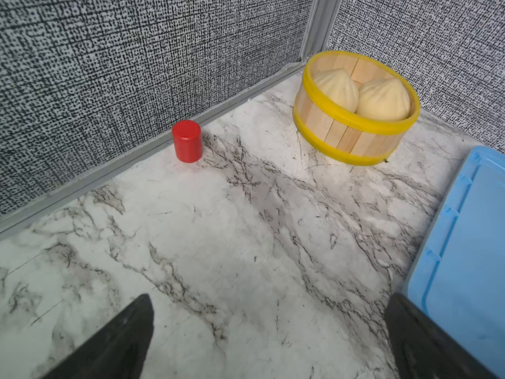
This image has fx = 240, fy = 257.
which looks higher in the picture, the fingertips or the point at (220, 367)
The fingertips
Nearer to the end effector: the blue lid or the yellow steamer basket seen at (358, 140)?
The yellow steamer basket
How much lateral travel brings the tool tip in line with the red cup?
Left 8.5 cm
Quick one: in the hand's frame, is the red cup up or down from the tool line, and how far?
Up 1.0 cm
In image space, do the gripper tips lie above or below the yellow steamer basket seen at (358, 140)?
Below
